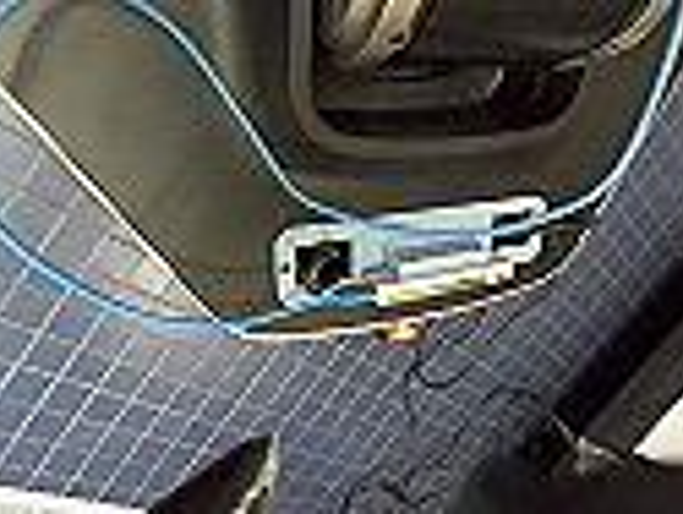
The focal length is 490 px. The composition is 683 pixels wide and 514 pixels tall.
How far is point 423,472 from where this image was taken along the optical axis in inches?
42.80

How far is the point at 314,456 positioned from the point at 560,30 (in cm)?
84.1

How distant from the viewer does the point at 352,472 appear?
38.67 inches

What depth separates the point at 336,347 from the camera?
821 millimetres

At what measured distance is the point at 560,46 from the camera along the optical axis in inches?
10.40

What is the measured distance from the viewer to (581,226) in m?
0.403

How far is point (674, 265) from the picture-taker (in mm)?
1164

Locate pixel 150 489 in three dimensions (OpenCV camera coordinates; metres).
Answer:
(-0.309, 0.376, 0.772)

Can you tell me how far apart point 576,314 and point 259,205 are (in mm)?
982

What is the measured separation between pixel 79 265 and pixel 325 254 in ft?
1.349

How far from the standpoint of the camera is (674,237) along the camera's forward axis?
3.656 feet

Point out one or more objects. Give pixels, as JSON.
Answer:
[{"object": "blue cable", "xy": [79, 287]}]

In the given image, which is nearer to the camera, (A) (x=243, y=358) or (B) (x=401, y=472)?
(A) (x=243, y=358)

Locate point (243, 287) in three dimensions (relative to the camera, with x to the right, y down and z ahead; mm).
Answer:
(-61, 19, 304)

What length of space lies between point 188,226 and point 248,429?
61.5 centimetres

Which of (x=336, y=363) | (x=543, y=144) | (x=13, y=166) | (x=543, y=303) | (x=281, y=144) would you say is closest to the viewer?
(x=281, y=144)

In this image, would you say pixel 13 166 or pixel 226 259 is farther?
pixel 13 166

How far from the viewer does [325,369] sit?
83.2 centimetres
